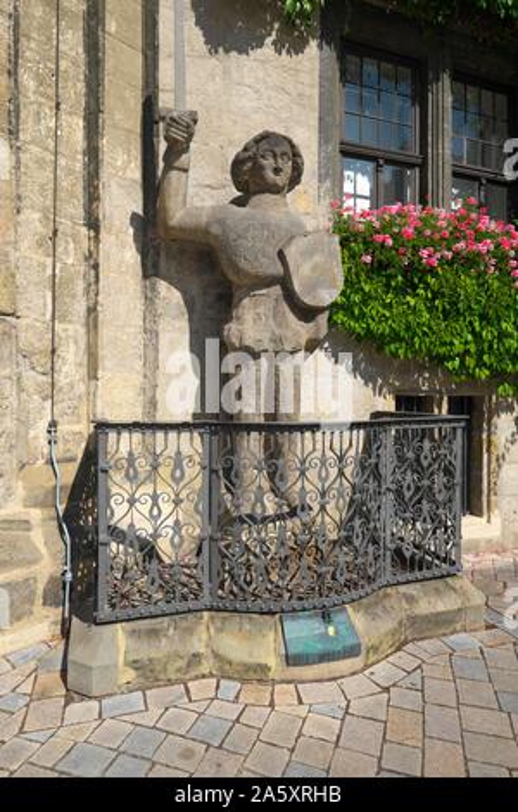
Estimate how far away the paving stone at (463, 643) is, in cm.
330.1
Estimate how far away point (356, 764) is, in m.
2.236
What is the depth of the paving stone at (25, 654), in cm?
306.7
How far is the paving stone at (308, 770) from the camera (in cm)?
219.3
